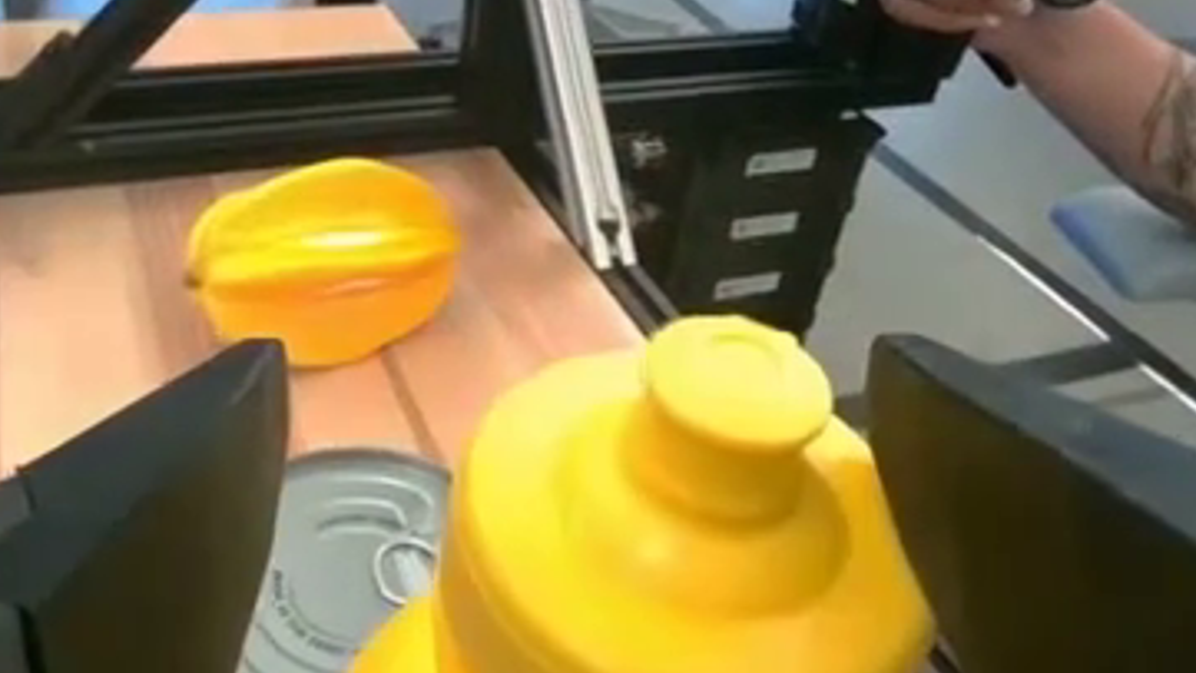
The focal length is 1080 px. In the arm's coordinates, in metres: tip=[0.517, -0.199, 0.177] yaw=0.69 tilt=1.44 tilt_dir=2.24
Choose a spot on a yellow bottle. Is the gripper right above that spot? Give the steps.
Yellow bottle: pixel (660, 578)
Going straight down, the gripper lands at: (591, 391)
Offset right in the picture ~ 0.005 m
Offset up in the picture ~ -0.021 m
Picture right, in the arm's axes = (cos(yaw), sin(yaw)) = (cos(0.69), sin(0.69)) = (0.771, 0.637)
Picture up, in the arm's axes = (-sin(yaw), cos(yaw)) = (-0.637, 0.771)
Move = offset right * picture right + offset up * picture up = 0.005 * (0.771, 0.637) + (-0.021) * (-0.637, 0.771) = (0.017, -0.013) m
Goal = tip + move = (0.517, -0.199) + (0.017, -0.013) = (0.534, -0.212) m
Length of the move = sqrt(0.017**2 + (-0.013)**2) = 0.021 m
Lined up (within 0.02 m)? 0.021 >= 0.02, so no
